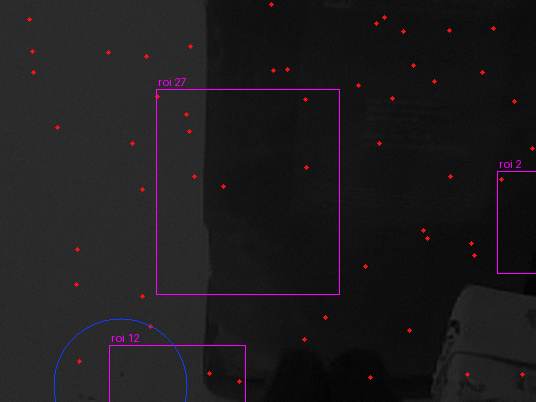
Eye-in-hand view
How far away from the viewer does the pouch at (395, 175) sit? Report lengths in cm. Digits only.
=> 30.6
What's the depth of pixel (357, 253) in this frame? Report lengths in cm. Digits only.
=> 32.0
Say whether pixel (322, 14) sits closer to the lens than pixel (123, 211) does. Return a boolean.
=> true
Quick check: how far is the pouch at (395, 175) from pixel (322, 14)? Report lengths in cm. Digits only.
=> 5.8
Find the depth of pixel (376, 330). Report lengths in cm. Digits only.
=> 34.3
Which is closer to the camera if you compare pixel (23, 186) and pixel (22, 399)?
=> pixel (22, 399)
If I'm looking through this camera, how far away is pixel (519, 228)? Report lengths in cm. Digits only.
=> 31.9
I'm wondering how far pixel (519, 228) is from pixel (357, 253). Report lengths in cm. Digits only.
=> 5.6
